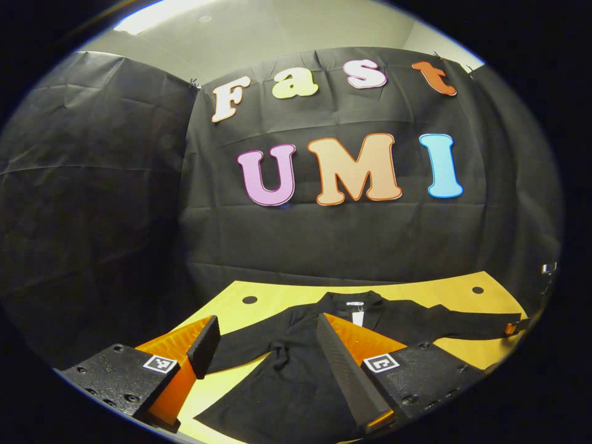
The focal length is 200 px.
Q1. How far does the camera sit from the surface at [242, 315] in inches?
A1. Roughly 19.7 inches.

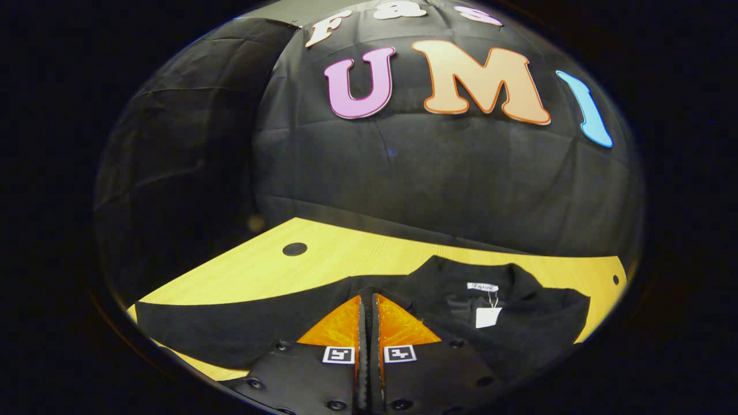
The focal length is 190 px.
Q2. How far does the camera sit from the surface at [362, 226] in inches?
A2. Roughly 23.7 inches.

